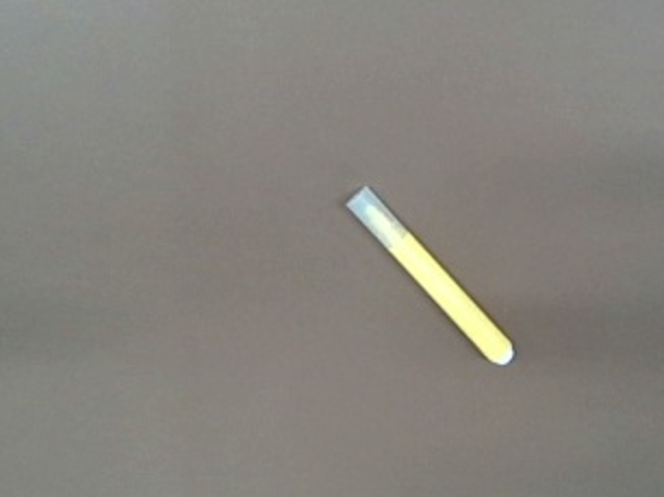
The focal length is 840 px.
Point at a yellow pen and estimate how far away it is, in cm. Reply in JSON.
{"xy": [365, 205], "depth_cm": 47.0}
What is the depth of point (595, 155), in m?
0.466
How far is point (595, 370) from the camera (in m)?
0.502
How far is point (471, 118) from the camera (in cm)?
45.9
